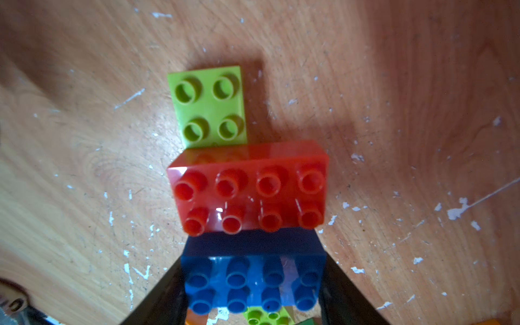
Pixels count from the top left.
**Please find the distance between the lime brick @ (206, 91) and the gripper's fingertips.
a. 18.0 centimeters
b. 8.2 centimeters**
b

**What lateral offset separates the blue lego brick @ (275, 270) from the gripper's fingertips?**
0.8 centimeters right

